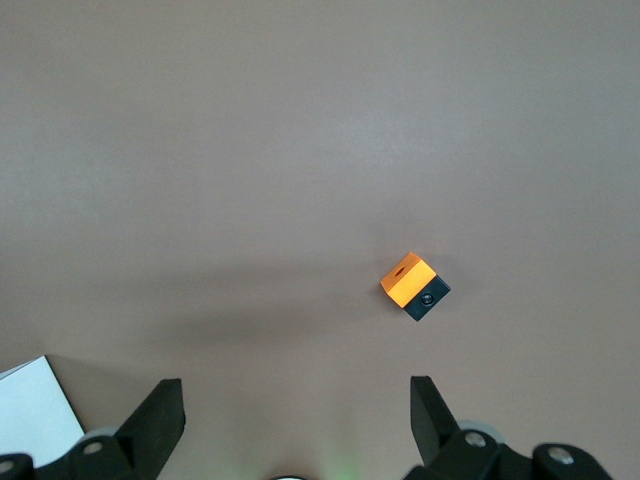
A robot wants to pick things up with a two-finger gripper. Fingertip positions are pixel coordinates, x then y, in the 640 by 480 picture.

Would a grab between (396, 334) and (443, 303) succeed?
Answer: No

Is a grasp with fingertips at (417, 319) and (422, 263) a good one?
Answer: No

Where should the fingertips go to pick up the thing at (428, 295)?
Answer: [[395, 306], [435, 266]]

